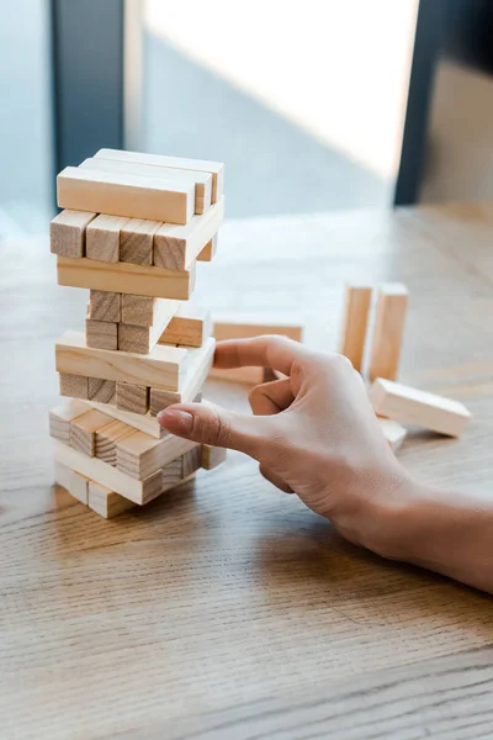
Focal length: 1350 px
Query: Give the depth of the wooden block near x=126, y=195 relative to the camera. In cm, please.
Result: 71
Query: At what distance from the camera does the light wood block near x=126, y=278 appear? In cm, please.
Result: 71
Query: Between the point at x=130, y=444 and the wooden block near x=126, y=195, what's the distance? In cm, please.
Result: 14
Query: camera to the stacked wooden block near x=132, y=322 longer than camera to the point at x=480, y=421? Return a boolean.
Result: False
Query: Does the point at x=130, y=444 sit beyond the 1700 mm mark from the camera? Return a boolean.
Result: False
